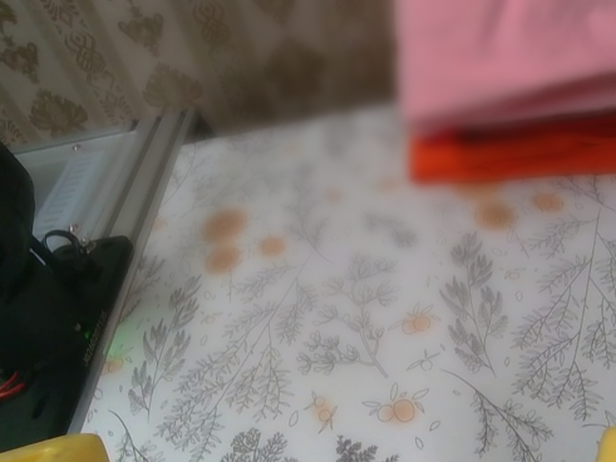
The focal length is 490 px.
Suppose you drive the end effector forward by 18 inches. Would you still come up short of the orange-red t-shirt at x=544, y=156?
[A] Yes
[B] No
[B]
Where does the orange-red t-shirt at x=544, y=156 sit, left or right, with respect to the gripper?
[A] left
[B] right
[B]
